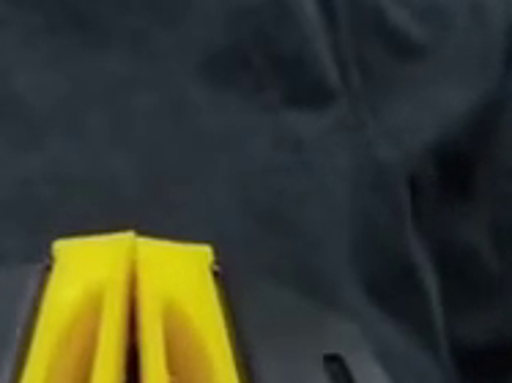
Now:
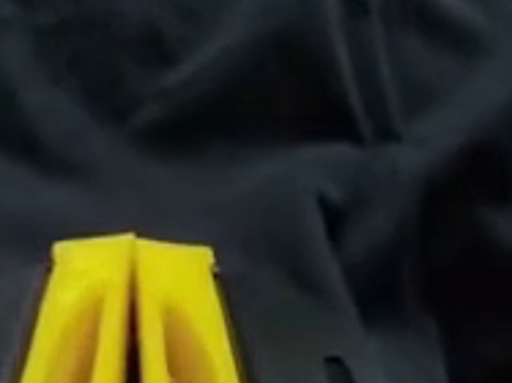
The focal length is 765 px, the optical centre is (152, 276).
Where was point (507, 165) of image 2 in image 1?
[464, 168]
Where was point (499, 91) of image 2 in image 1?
[454, 100]
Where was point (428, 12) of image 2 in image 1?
[388, 28]
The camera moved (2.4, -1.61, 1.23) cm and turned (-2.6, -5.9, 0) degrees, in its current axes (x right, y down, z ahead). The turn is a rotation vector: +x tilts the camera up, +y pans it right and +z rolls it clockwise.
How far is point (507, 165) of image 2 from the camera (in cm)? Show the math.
Same point in image 1: (464, 168)
Lens distortion: too large to triangulate
Depth by eye ~ 27.4 cm
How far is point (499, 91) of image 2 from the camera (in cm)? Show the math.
Same point in image 1: (454, 100)
Lens distortion: too large to triangulate
Depth by eye ~ 27.9 cm
